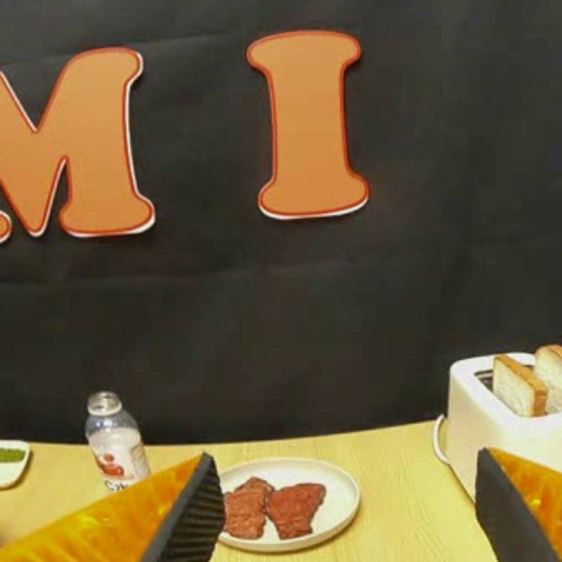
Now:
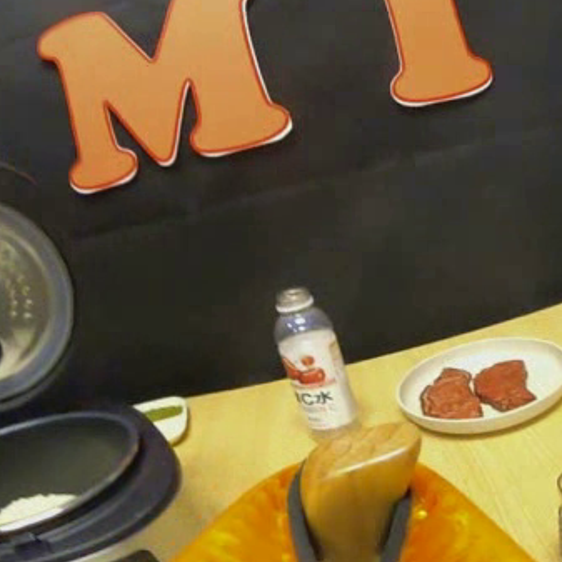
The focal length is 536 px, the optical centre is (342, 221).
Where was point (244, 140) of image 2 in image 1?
[108, 226]
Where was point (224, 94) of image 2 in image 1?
[95, 177]
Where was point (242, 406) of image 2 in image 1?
[77, 464]
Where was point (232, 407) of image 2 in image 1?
[69, 463]
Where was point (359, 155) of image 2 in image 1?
[216, 258]
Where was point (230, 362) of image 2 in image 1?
[75, 423]
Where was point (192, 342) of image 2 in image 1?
[43, 399]
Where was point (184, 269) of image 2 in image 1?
[40, 333]
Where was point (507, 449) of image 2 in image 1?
out of view
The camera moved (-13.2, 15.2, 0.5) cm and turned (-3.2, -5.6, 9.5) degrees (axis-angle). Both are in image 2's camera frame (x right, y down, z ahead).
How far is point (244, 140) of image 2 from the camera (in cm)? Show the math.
Match in image 1: (108, 226)
Lens distortion: too large to triangulate
Depth by eye ≈ 78.3 cm
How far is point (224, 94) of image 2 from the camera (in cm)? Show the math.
Match in image 1: (95, 177)
Lens distortion: too large to triangulate
Depth by eye ≈ 76.8 cm
